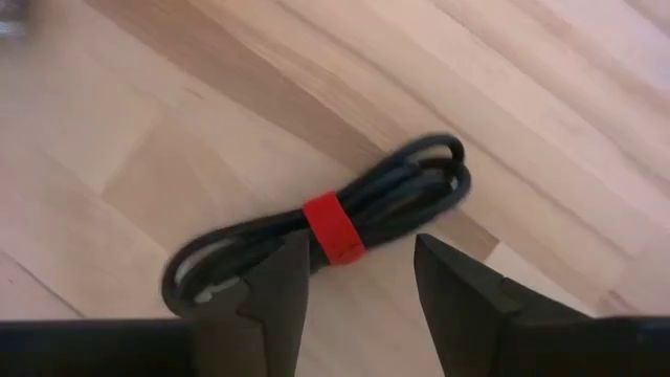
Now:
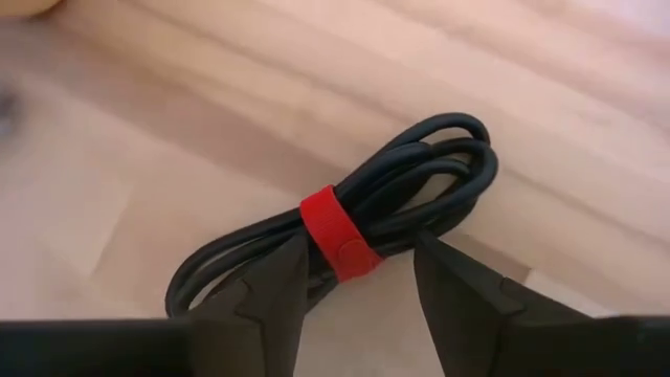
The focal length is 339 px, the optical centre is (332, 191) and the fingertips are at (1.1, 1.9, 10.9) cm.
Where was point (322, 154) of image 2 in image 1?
[344, 118]
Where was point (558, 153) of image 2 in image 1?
[536, 150]
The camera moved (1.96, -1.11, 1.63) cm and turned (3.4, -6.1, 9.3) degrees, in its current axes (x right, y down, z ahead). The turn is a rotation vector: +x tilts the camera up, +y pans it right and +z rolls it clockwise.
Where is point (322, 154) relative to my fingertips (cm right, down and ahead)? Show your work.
Match in image 1: (344, 118)
Lens distortion: small
Corrected for the turn = (344, 118) rotated by (-3.4, 6.1, -9.3) degrees = (370, 134)
Parallax in x = 370 − 322 = 48 px
Pixels from centre = 370 − 332 = 38 px
Depth = (focal length × move right − pixels from centre × move ahead) ÷ parallax = (339 × 1.96 − 38 × 1.63) ÷ 48 = (664.44 − 61.94) ÷ 48 = 602.5 ÷ 48 = 12.6 cm
Right of the camera = (x − centre x) × depth ÷ focal length = (322 − 332) × 12.6 ÷ 339 = -0.4 cm
Down from the camera = (y − centre y) × depth ÷ focal length = (154 − 191) × 12.6 ÷ 339 = -1.4 cm
From the fingertips = (right, down, depth) − fingertips = (-0.4, -1.4, 12.6) − (1.1, 1.9, 10.9) = (-1.5, -3.3, 1.7) cm
Would closing now pinch that exact spot? no
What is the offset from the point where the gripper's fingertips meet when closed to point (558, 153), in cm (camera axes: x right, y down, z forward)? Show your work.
Match in image 1: (536, 150)
Lens distortion: small
Corrected for the turn = (536, 150) rotated by (-3.4, 6.1, -9.3) degrees = (578, 131)
Parallax in y = 131 − 153 = -22 px
Pixels from centre = 131 − 191 = -60 px
Depth = (focal length × move down − pixels from centre × move ahead) ÷ parallax = (339 × (-1.11) − (-60) × 1.63) ÷ (-22) = (-376.29 − (-97.8)) ÷ (-22) = -278.49 ÷ (-22) = 12.7 cm
Right of the camera = (x − centre x) × depth ÷ focal length = (558 − 332) × 12.7 ÷ 339 = 8.5 cm
Down from the camera = (y − centre y) × depth ÷ focal length = (153 − 191) × 12.7 ÷ 339 = -1.4 cm
From the fingertips = (right, down, depth) − fingertips = (8.5, -1.4, 12.7) − (1.1, 1.9, 10.9) = (7.4, -3.3, 1.8) cm
Would closing now pinch that exact spot? no
